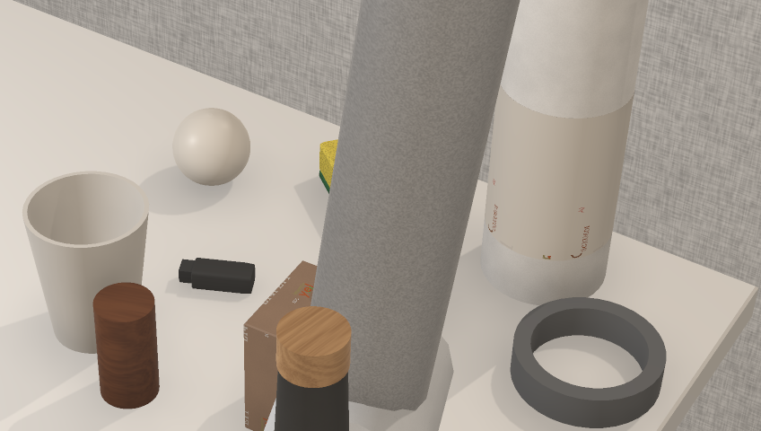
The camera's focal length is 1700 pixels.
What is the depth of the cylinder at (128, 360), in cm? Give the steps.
True size ≈ 8.0 cm
Edges: (122, 283), (132, 407)
Size in pixels = √((132 - 122)² + (407 - 283)²) = 124 px
Distance = focal length × true size / size in pixels = 1700 × 8.0 / 124 = 109.7 cm
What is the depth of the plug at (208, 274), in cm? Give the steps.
True size ≈ 5.2 cm
Edges: (178, 271), (254, 279)
Size in pixels = √((254 - 178)² + (279 - 271)²) = 76 px
Distance = focal length × true size / size in pixels = 1700 × 5.2 / 76 = 116.3 cm
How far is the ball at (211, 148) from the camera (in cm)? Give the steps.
True size ≈ 5.6 cm
Edges: (211, 108), (211, 185)
Size in pixels = 185 - 108 = 77 px
Distance = focal length × true size / size in pixels = 1700 × 5.6 / 77 = 123.6 cm
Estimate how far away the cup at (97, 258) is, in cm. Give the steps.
True size ≈ 6.8 cm
Edges: (39, 275), (144, 246)
Size in pixels = √((144 - 39)² + (275 - 246)²) = 109 px
Distance = focal length × true size / size in pixels = 1700 × 6.8 / 109 = 106.1 cm
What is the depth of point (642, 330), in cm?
110.7
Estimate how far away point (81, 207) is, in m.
1.11
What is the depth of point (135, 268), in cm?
107.5
